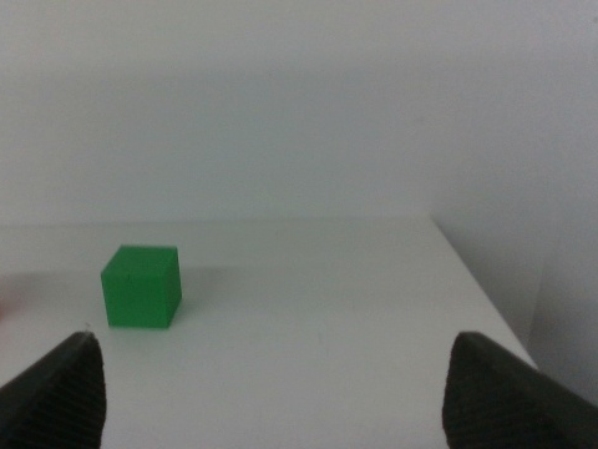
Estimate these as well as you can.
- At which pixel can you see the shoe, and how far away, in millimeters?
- There isn't a shoe in this view.
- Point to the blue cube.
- No blue cube in view, so I can't say.
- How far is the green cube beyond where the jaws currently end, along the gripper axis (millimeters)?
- 302 mm more.
